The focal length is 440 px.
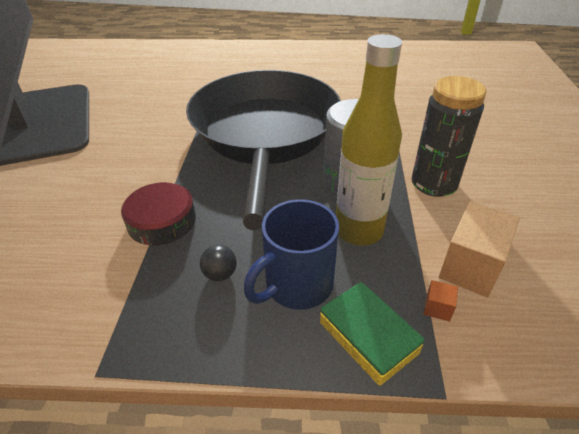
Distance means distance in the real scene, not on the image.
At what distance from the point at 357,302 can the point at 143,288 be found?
232 mm

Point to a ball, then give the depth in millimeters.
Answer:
[218, 262], 461 millimeters

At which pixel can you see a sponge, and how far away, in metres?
(371, 332), 0.410 metres

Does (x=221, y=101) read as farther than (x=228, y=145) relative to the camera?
Yes

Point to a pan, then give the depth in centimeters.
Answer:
(261, 122), 72.1 centimeters

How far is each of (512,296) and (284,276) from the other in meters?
0.246

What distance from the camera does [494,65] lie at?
0.877 meters

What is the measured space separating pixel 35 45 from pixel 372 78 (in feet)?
2.935

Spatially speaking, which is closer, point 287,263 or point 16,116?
point 287,263

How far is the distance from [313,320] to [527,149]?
45.0 centimetres

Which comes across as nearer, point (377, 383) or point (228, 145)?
point (377, 383)

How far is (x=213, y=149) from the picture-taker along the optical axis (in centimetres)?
66.6

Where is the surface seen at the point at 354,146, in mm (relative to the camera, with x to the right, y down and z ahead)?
(65, -70, 437)

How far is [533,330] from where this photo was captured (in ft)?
1.439

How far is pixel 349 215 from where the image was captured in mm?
498

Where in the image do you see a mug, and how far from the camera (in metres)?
[294,268], 0.414 metres

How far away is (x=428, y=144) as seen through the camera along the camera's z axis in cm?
54.2

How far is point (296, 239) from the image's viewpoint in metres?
0.488

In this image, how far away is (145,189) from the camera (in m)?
0.551

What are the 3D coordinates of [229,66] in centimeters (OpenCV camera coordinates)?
(-12.0, -30.2, 88.6)

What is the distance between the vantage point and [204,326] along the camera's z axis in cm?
44.5
